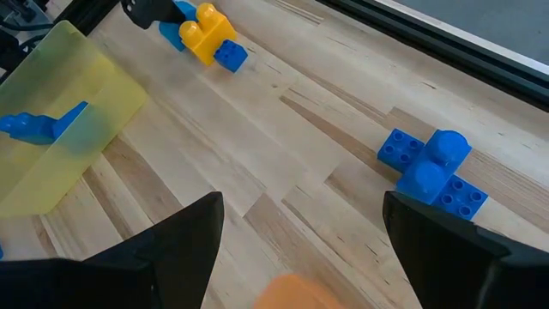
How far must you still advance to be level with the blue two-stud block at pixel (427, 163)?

Approx. 114 millimeters.

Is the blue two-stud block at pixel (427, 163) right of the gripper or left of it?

Pretty sure it's right.

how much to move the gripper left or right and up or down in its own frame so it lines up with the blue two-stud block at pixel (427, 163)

It's 110 millimeters to the right and 30 millimeters down in the gripper's frame.

